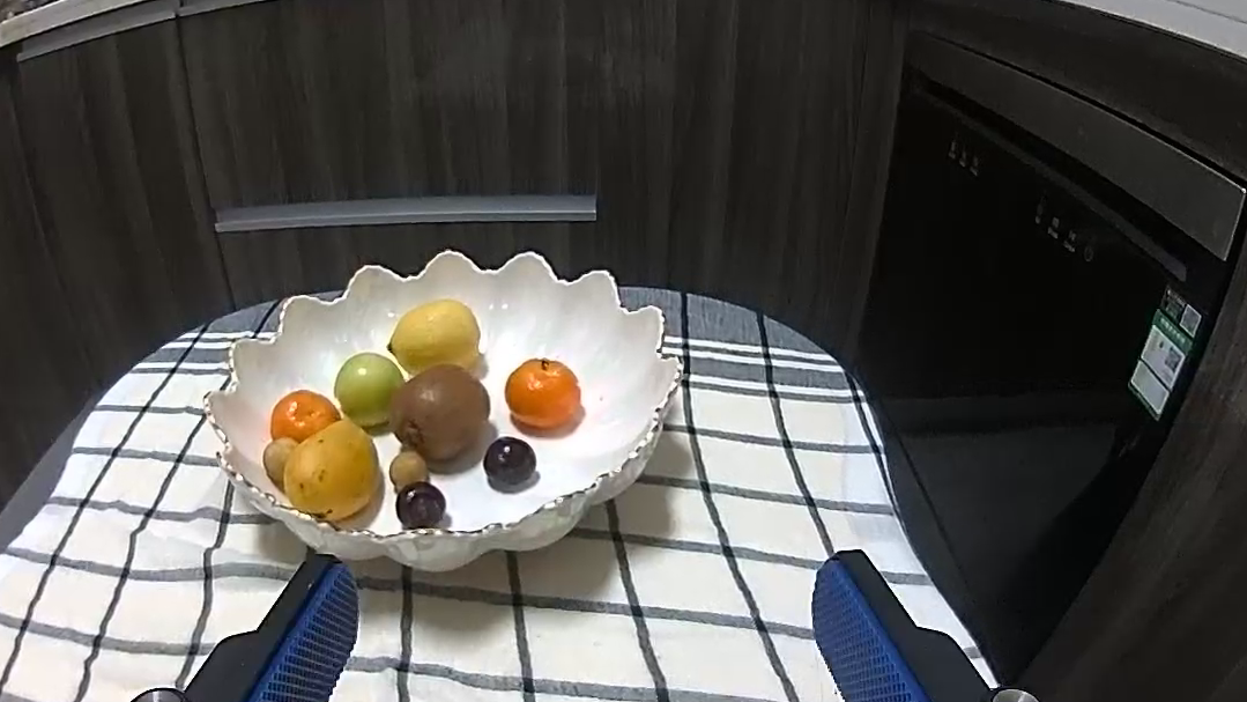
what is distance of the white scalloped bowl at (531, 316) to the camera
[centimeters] about 51.8cm
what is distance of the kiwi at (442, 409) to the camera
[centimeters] about 40.5cm
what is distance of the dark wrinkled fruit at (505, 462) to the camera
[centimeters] about 40.4cm
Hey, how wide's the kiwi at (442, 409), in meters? about 0.057m
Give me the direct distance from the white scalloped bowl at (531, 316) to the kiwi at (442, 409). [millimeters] about 136mm
